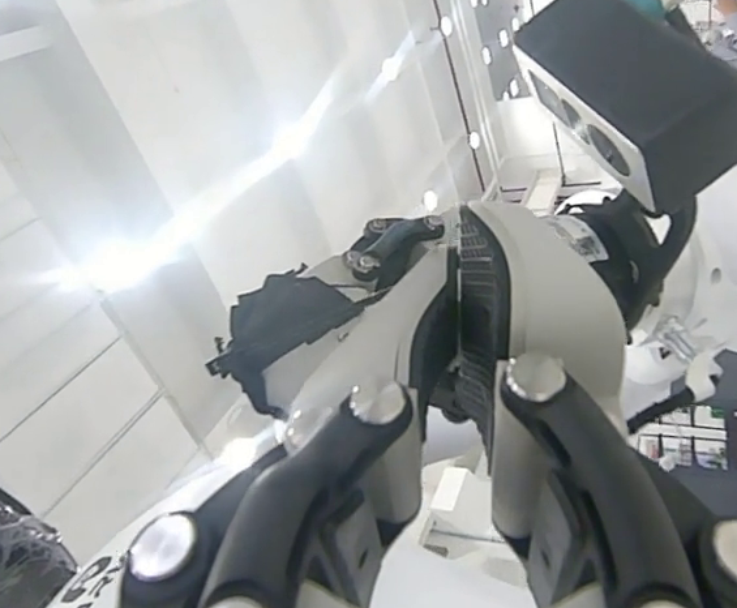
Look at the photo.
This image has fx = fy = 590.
1. Along the viewing direction, how far away is the spot at pixel (148, 252)? I need it in meters.
Approximately 4.8 m
2. Find the distance between the spot at pixel (468, 54) and the camera. I need it in meters.
Approximately 6.2 m
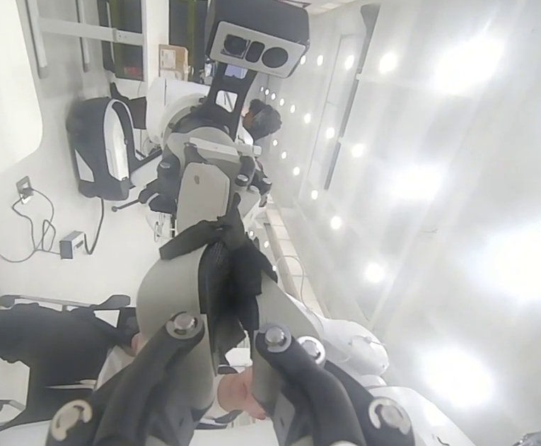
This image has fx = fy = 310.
3. Along the viewing direction, how far away is the spot at pixel (534, 57)? I need it in meters.
Approximately 3.9 m
4. Find the distance between the spot at pixel (112, 72) and the camera. I need it in meters.
Approximately 2.9 m
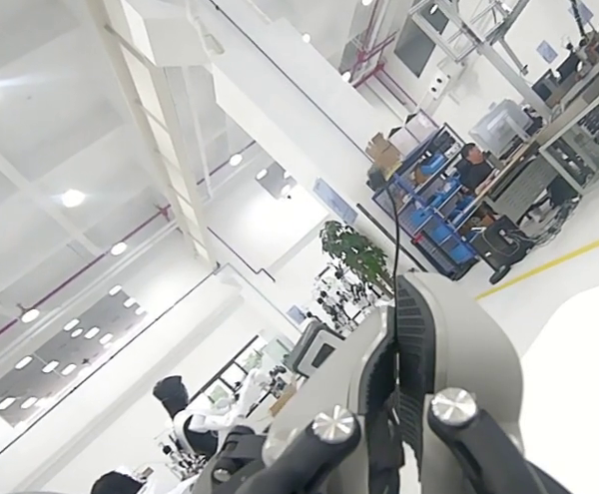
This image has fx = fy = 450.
5. Along the viewing direction, how far away is the spot at pixel (331, 26)? I need it in meters.
Approximately 6.7 m
6. Find the distance between the spot at pixel (468, 155) and the camera. I need it in meters.
Approximately 4.5 m
